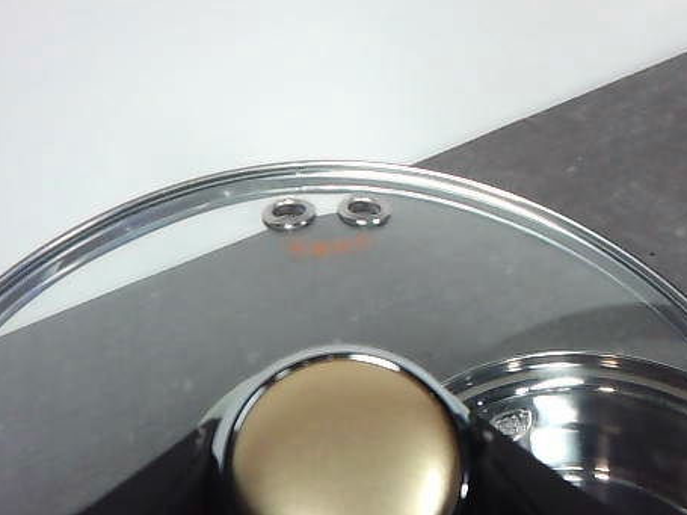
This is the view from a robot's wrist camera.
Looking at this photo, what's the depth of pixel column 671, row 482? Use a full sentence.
The depth of pixel column 671, row 482 is 16.5cm.
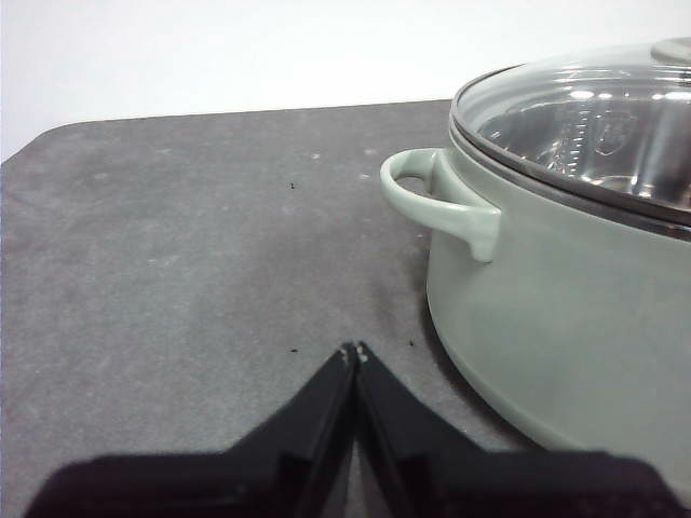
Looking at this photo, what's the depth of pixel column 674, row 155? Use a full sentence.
The depth of pixel column 674, row 155 is 32.8cm.
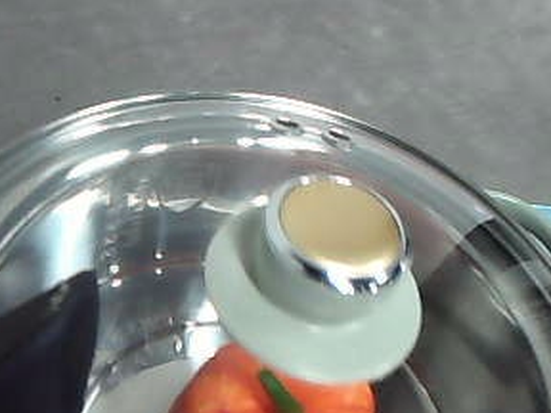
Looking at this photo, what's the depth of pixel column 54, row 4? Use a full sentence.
The depth of pixel column 54, row 4 is 60.5cm.
